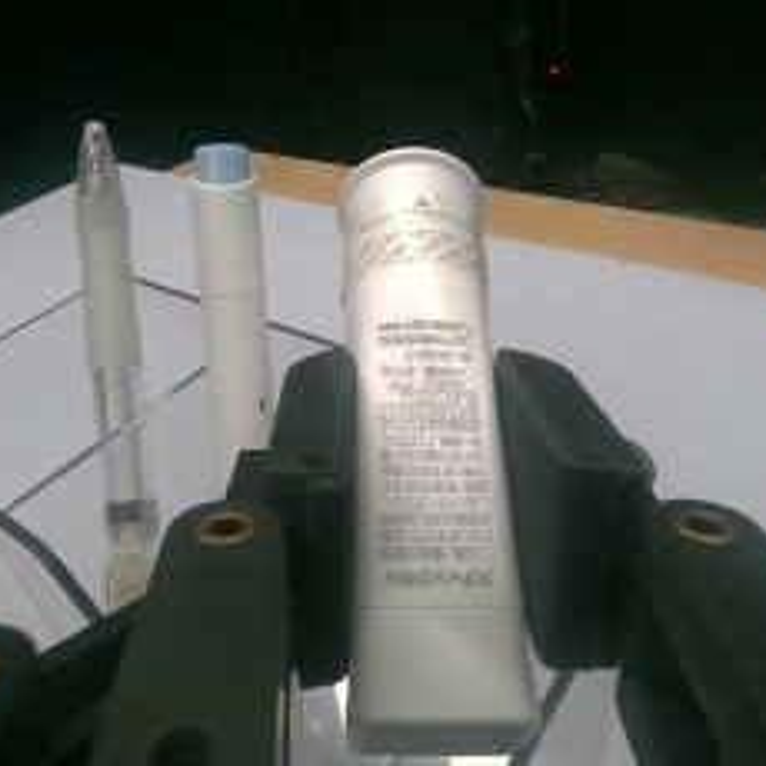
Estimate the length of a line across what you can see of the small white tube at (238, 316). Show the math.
Actual span ~ 1.2 cm
Edges: (204, 319), (264, 314)
Apparent span = sqrt((264 - 204)**2 + (319 - 314)**2) = 60 px
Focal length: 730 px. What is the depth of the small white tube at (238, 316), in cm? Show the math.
Distance from the camera = focal length * actual span / apparent span = 730 * 1.2 / 60 = 14.6 cm
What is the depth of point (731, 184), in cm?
164.5
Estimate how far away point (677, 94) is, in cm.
164.9
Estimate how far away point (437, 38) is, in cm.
148.0
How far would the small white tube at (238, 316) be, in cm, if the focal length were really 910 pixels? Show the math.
Distance from the camera = focal length * actual span / apparent span = 910 * 1.2 / 60 = 18.2 cm
